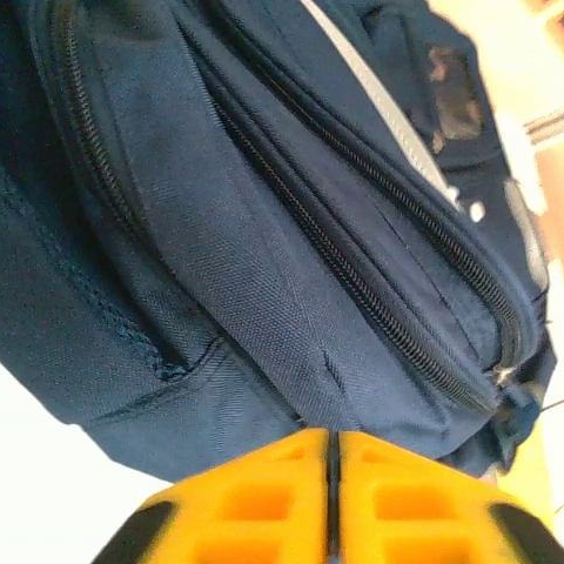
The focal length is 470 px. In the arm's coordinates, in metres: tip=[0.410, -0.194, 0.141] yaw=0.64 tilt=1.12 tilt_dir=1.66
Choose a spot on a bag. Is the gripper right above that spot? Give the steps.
Bag: at (248, 281)
Where the gripper would land: (80, 466)
Error right in the picture ≈ -0.005 m, after correcting for the viewing angle (in raw pixels, the point is right of the landing spot)
Error up in the picture ≈ 0.045 m
Picture right, in the arm's axes = (cos(yaw), sin(yaw)) = (cos(0.64), sin(0.64)) = (0.802, 0.597)
Picture up, in the arm's axes = (-sin(yaw), cos(yaw)) = (-0.597, 0.802)
Move = error right * picture right + error up * picture up = -0.005 * (0.802, 0.597) + 0.045 * (-0.597, 0.802) = (-0.031, 0.033) m
Goal = tip + move = (0.410, -0.194) + (-0.031, 0.033) = (0.379, -0.161) m
Distance to move = sqrt((-0.031)^2 + 0.033^2) = 0.045 m
Lined up (within 0.02 m)? 0.045 >= 0.02, so no
